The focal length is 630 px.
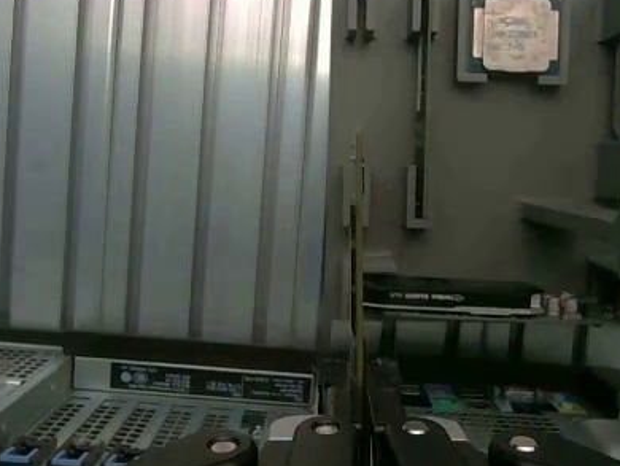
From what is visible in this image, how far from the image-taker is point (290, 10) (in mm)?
372

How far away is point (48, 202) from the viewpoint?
0.387 meters

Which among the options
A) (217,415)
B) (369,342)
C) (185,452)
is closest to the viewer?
(185,452)

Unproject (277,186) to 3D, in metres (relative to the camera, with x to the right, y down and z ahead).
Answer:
(-0.020, -0.028, 0.382)

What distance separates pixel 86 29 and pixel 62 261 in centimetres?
14.3

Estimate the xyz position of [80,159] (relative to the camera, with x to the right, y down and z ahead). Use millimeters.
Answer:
(-140, -45, 384)

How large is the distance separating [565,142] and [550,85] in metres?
0.035

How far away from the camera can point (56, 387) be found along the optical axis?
358 millimetres

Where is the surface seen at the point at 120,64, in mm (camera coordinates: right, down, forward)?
(-116, -103, 378)

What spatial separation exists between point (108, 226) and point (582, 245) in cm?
28.8

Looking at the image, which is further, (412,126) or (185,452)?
(412,126)

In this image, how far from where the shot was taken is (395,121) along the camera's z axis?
0.366m

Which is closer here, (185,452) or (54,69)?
(185,452)

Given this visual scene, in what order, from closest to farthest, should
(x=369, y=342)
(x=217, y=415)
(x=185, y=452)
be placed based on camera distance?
(x=185, y=452), (x=217, y=415), (x=369, y=342)

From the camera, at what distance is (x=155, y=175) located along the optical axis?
38.4 cm

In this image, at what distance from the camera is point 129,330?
1.287 ft

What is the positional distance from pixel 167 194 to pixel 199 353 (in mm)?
97

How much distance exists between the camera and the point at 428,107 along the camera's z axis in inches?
14.00

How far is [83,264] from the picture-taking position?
0.390 metres

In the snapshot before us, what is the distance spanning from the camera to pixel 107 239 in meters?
0.388

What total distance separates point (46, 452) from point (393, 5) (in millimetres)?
288

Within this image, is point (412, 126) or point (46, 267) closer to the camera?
point (412, 126)

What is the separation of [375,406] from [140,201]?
0.289 m
